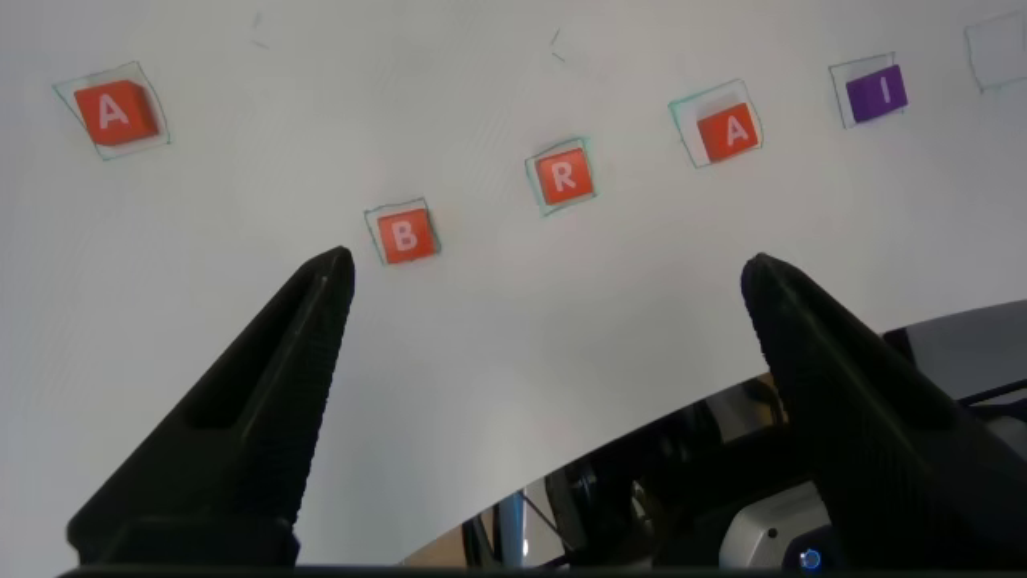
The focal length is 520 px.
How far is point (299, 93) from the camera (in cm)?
31.8
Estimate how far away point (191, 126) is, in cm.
31.1
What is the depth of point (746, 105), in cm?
34.2
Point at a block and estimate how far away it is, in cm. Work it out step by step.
Position in the image: (113, 103)
Edges: (108, 83), (125, 142)
Size in pixels = sqrt((125 - 108)**2 + (142 - 83)**2) = 61 px
Real size ~ 3.3 cm
Depth = focal length * real size / size in pixels = 520 * 3.3 / 61 = 28.1 cm
